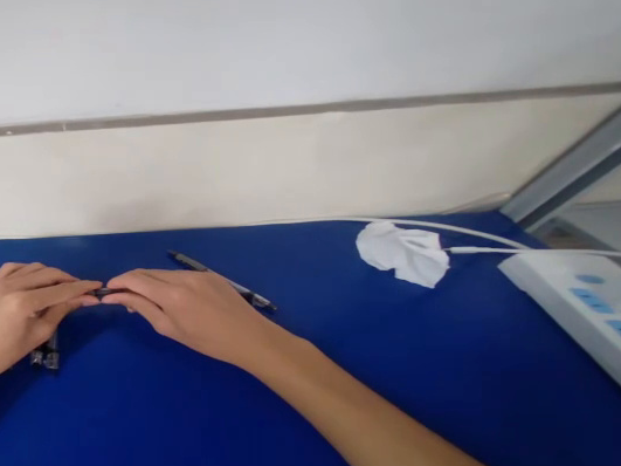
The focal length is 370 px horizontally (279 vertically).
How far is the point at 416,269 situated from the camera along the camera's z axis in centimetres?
51.5

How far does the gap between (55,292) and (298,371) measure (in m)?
0.20

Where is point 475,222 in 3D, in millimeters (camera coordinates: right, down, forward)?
(183, -17, 663)

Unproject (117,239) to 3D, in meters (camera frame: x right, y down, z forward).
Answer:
(-0.230, 0.011, 0.472)

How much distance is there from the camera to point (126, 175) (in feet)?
1.25

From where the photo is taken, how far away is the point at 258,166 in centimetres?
44.7

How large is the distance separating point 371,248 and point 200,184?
0.711ft

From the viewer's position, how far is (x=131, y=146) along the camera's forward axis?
0.36 metres

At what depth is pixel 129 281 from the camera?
30.4 cm

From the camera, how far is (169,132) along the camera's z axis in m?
0.36

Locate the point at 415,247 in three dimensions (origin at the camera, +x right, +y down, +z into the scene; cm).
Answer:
(9.2, 2.0, 48.7)

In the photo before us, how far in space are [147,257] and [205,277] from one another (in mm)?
224

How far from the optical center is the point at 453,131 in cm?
52.8

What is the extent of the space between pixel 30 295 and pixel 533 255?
50.8 cm

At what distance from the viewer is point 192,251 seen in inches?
20.70

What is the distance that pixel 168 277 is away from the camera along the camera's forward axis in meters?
0.31
